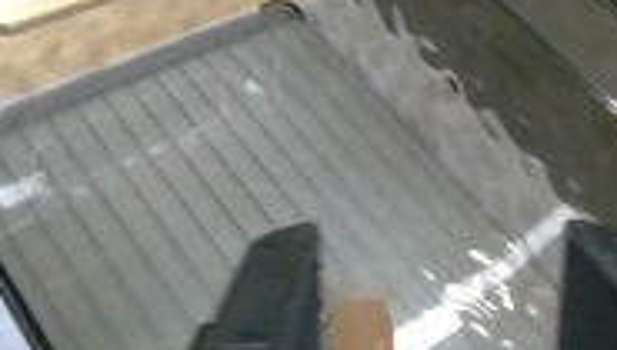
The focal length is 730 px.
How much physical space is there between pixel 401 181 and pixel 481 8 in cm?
7.0

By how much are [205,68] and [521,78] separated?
0.127 m

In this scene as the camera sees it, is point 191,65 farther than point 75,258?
Yes

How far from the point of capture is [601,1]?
0.719 feet

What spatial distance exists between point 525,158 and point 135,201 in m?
0.130

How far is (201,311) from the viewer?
0.743 feet

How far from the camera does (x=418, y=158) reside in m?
0.271

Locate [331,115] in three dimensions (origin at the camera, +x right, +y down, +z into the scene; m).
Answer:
(0.009, -0.023, 0.280)

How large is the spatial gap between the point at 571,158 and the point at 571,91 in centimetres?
2.2

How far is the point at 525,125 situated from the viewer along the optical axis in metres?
0.226

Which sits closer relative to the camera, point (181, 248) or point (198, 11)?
point (181, 248)

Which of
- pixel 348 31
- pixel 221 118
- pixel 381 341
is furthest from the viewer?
pixel 348 31

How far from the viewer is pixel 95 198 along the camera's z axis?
9.78 inches

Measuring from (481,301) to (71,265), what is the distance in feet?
0.434

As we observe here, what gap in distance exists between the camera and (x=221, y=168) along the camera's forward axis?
261 millimetres

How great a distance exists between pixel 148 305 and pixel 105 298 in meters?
0.013

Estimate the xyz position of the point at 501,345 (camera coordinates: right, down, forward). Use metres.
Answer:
(0.063, 0.055, 0.227)

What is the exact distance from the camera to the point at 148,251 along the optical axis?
0.238m

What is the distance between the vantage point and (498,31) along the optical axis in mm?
220

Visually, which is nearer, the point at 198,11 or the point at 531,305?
the point at 531,305

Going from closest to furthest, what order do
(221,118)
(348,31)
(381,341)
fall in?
(381,341) < (221,118) < (348,31)

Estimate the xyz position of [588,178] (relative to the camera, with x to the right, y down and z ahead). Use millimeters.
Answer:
(84, 1, 212)

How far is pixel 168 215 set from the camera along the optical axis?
24.7 cm
